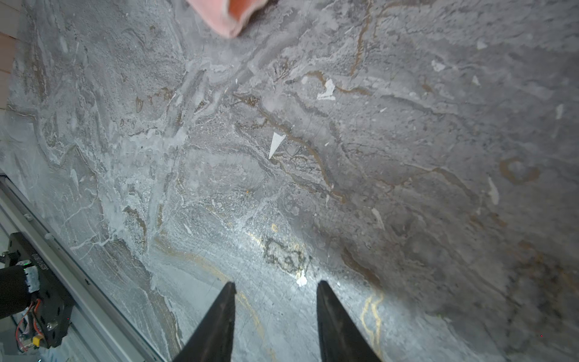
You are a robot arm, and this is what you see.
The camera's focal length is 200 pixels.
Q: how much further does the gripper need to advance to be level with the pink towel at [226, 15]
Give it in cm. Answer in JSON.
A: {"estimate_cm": 13.0}
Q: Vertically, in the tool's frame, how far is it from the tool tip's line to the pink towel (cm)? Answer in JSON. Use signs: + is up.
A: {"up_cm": 12.1}
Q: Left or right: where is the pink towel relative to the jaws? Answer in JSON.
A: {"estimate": "left"}
